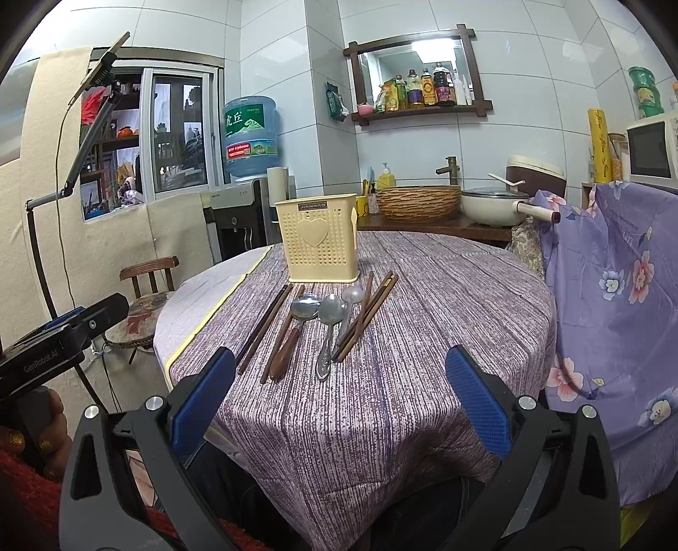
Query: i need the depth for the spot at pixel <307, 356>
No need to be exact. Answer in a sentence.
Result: Looking through the camera, the spot at pixel <307, 356> is about 27 centimetres away.
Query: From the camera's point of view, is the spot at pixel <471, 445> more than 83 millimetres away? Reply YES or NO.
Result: YES.
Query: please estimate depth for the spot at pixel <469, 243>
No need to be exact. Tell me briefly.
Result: The spot at pixel <469, 243> sits 65 centimetres from the camera.
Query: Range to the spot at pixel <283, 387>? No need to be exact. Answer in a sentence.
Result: Looking through the camera, the spot at pixel <283, 387> is about 23 centimetres away.
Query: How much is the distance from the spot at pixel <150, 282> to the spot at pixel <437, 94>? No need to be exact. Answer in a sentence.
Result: Measured point to point, the spot at pixel <150, 282> and the spot at pixel <437, 94> are 153 centimetres apart.
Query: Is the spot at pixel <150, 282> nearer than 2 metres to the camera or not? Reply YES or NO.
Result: YES.
